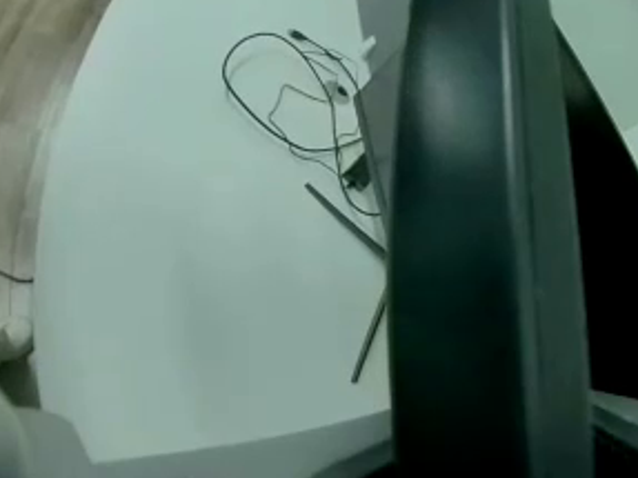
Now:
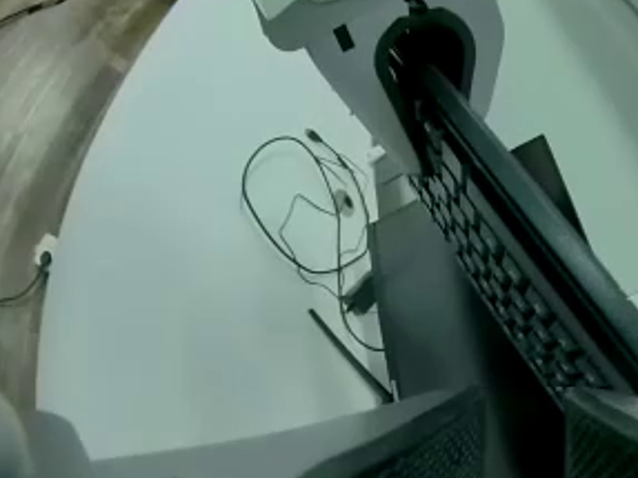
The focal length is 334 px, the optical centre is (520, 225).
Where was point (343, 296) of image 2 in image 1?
[343, 173]
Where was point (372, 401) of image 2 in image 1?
[376, 269]
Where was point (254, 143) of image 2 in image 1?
[234, 39]
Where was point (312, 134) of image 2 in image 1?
[296, 34]
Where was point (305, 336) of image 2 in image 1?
[306, 211]
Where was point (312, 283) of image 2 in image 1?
[307, 159]
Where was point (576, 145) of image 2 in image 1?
out of view
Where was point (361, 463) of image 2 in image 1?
on the gripper
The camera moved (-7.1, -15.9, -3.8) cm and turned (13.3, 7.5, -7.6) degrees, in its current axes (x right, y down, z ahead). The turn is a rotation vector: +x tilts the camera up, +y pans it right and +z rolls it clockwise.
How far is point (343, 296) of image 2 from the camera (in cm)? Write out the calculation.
In image 1: (343, 173)
Lens distortion: too large to triangulate
Estimated depth ≈ 61.5 cm
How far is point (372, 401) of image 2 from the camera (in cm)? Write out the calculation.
In image 1: (376, 269)
Lens distortion: too large to triangulate
Estimated depth ≈ 56.9 cm
